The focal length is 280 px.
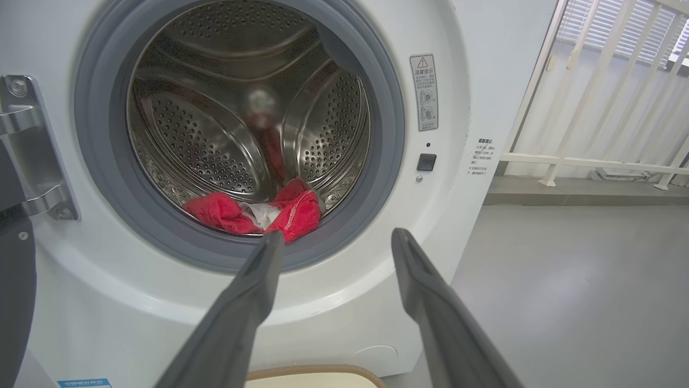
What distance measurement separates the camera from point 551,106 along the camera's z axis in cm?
138.7

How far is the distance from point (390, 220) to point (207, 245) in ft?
0.788

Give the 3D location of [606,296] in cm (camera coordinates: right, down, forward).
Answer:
(82.0, 32.3, 86.5)

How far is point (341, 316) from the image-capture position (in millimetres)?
421

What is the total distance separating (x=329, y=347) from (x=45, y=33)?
1.655ft

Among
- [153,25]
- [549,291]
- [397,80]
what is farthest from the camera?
[549,291]

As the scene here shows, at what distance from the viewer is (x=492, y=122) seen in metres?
0.329

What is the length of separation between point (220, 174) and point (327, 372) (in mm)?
458

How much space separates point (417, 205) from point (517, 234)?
98.1 centimetres

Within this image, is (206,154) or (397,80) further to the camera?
(206,154)

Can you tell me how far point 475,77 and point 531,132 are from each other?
1.430m

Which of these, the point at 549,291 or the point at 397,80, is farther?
the point at 549,291

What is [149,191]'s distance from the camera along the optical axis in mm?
320

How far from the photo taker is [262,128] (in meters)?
0.623

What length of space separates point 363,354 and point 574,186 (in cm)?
165.8

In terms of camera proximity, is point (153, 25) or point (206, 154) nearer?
point (153, 25)

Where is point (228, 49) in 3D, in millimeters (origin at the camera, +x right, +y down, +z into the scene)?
(-225, -280, 525)

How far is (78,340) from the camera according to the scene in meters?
0.328

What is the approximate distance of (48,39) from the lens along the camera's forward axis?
0.202m

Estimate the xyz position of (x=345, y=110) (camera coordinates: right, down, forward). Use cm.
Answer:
(0.1, -18.0, 60.3)

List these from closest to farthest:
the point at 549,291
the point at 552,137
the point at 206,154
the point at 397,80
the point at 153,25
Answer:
the point at 153,25, the point at 397,80, the point at 206,154, the point at 549,291, the point at 552,137

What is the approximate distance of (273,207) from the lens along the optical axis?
0.462 meters

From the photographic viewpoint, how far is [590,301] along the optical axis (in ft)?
2.756
